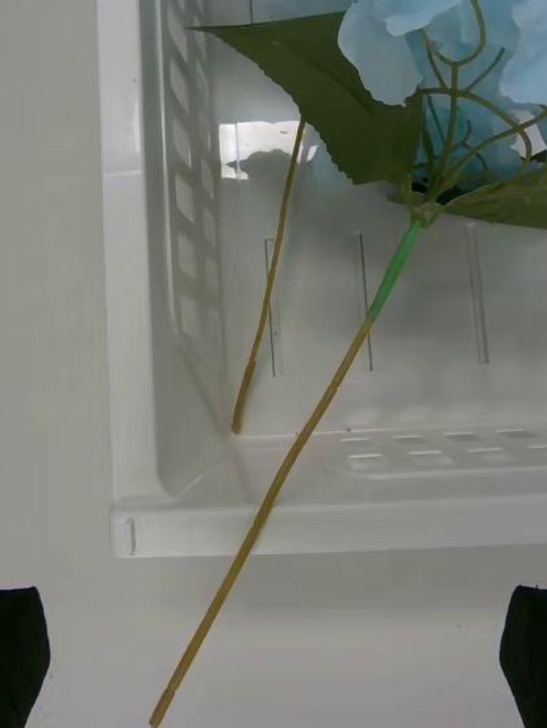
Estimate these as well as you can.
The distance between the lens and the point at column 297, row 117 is 10.9 inches.
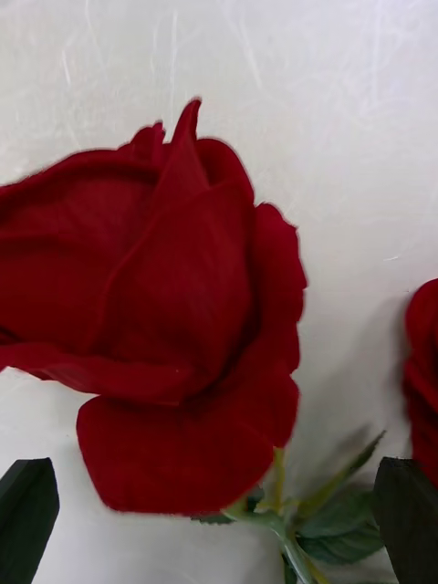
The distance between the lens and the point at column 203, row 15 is 4.3 inches.
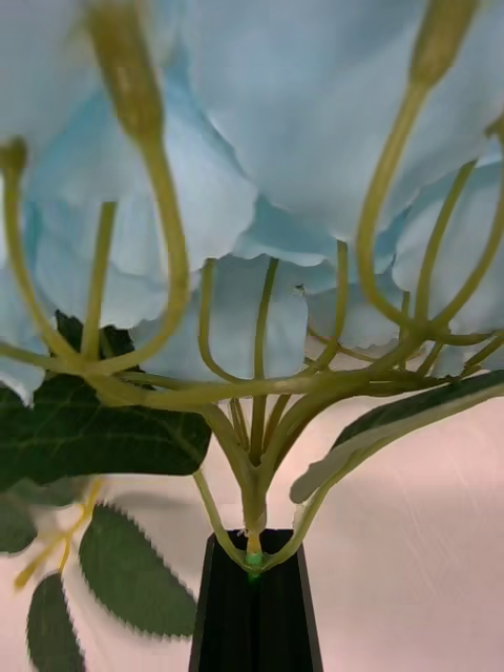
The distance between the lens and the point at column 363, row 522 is 5.4 inches.
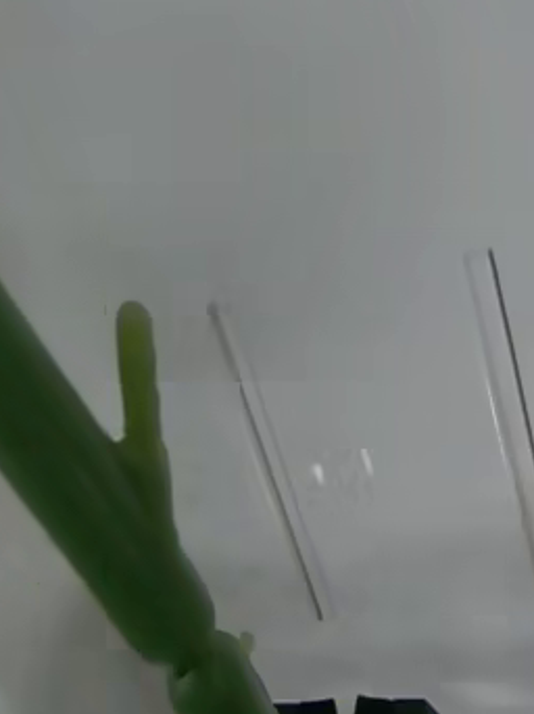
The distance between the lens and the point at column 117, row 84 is 5.8 inches.
